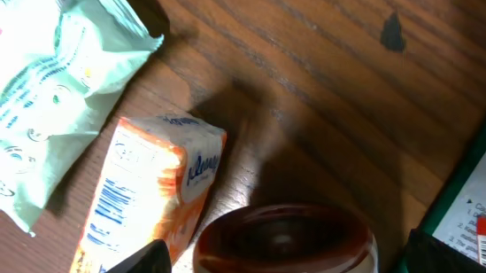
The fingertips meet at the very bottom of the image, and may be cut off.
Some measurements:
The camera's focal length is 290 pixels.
distance from fingertips to the green package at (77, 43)?
Answer: About 11.6 cm.
